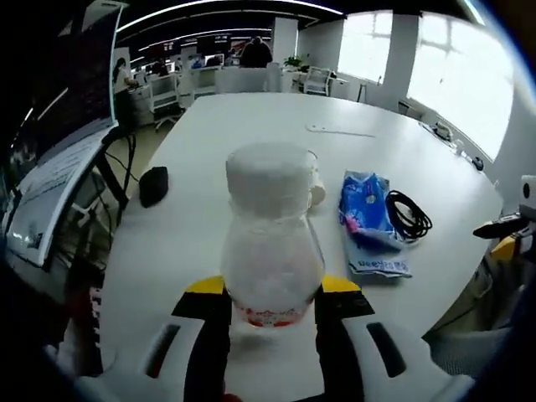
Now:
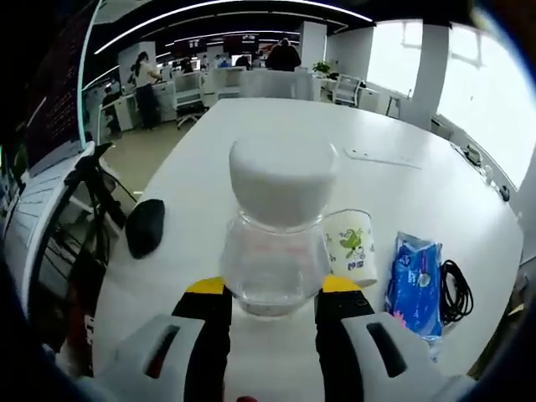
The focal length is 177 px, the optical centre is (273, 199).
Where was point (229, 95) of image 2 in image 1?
[205, 94]
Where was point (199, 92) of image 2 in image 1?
[175, 94]
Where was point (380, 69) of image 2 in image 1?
[351, 60]
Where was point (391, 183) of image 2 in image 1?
[345, 146]
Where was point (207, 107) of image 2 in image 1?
[183, 108]
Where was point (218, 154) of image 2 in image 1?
[203, 136]
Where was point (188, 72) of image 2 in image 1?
[164, 75]
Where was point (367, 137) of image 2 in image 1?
[327, 117]
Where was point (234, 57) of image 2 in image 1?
[206, 57]
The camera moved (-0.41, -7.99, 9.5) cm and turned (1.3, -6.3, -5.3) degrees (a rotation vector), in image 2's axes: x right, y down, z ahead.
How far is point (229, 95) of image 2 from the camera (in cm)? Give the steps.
Match in image 1: (205, 94)
Lens distortion: too large to triangulate
Depth by eye: about 193.3 cm
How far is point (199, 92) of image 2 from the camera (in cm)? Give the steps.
Match in image 1: (175, 94)
Lens distortion: too large to triangulate
Depth by eye: about 214.8 cm
